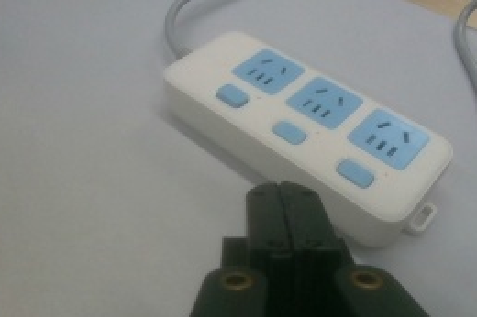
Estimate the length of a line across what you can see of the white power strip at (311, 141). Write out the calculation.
Real size ~ 17.5 cm
Opposite edges: (172, 66), (433, 207)
Size in the image = sqrt((433 - 172)**2 + (207 - 66)**2) = 297 px
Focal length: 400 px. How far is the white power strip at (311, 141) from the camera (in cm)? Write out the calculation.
Distance = focal length * real size / size in the image = 400 * 17.5 / 297 = 23.6 cm
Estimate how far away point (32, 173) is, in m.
0.235
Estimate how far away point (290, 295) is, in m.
0.082
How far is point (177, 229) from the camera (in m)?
0.214
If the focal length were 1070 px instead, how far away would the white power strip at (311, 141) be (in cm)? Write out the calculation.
Distance = focal length * real size / size in the image = 1070 * 17.5 / 297 = 63.0 cm
